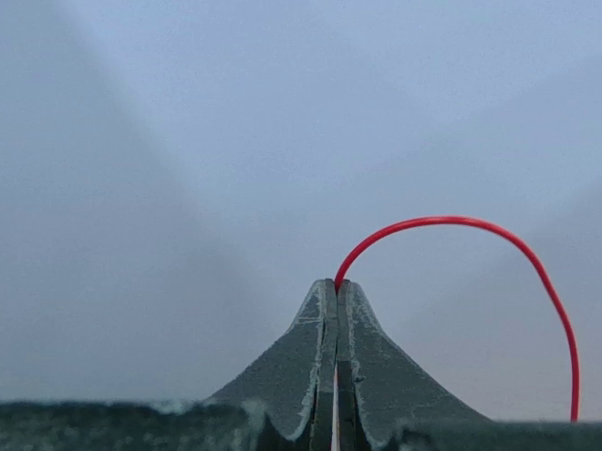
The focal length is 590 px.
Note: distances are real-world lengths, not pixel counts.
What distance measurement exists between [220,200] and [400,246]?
0.220m

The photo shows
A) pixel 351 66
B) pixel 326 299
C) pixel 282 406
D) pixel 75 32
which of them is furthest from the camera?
pixel 351 66

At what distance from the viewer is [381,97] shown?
0.605 metres

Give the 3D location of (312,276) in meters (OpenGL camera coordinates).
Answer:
(0.015, -0.060, -0.706)

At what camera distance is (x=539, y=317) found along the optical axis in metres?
0.793

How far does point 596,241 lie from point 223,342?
1.620 ft

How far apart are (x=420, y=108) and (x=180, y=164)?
256mm

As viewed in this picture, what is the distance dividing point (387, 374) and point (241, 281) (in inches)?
24.19

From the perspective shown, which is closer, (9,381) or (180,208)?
(180,208)

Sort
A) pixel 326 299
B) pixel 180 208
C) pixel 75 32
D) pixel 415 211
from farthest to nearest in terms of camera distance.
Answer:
pixel 415 211 → pixel 180 208 → pixel 75 32 → pixel 326 299

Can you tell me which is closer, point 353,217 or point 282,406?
point 282,406

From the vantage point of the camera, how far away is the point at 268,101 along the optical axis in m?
0.592

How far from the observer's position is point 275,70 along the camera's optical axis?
1.893 feet

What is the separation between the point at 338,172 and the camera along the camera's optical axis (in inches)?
25.25

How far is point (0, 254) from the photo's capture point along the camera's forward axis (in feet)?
2.091

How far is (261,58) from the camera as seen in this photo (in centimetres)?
57.0

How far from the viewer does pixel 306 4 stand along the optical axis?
55.0 cm

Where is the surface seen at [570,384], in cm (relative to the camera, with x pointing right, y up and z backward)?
(41.1, -24.3, -87.5)

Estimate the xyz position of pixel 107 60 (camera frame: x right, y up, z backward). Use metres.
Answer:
(-0.177, 0.151, -0.553)

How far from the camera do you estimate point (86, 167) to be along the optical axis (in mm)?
602

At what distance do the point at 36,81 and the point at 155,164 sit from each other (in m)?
0.130

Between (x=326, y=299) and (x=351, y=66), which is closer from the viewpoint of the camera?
(x=326, y=299)

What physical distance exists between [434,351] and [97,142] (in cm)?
50.1
